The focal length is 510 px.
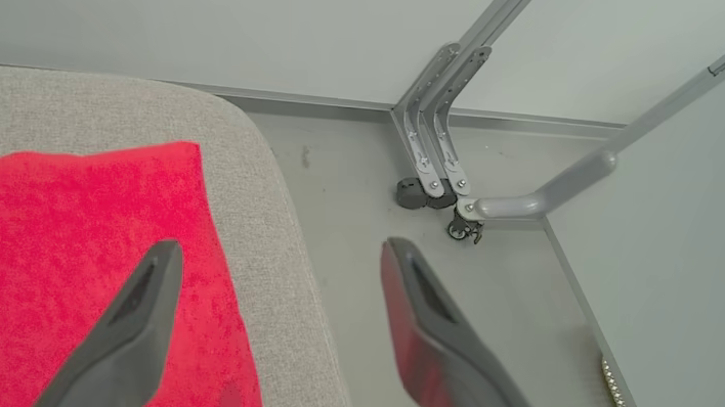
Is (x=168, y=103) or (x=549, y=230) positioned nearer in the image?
(x=168, y=103)

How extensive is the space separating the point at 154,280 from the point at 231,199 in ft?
0.91

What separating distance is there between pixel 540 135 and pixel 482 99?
0.27 m

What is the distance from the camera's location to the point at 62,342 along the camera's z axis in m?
0.20

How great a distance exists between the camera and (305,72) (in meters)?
0.83

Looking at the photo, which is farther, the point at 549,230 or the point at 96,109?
the point at 549,230

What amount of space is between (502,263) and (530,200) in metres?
0.13

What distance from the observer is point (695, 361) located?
0.76 metres

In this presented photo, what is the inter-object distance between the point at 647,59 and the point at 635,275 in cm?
52.0

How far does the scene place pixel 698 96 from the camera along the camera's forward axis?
803mm

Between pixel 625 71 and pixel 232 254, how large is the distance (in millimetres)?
1068

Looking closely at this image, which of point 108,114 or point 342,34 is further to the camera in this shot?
point 342,34

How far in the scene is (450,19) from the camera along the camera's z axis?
0.84 meters

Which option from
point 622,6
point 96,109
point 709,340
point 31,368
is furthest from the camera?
point 622,6

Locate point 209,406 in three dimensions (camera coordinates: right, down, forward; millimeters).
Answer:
(-75, 101, 239)

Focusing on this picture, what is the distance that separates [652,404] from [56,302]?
2.780 ft

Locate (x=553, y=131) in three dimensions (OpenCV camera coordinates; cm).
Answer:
(43.8, -16.8, 127.8)

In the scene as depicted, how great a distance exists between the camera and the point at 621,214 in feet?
2.88

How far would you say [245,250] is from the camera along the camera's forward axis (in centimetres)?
33.6

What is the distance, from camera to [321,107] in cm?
98.3

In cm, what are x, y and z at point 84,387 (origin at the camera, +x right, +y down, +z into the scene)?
(-3.8, 2.6, 6.4)

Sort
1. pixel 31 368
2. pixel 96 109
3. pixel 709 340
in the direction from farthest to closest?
pixel 709 340, pixel 96 109, pixel 31 368

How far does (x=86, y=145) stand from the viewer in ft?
1.04
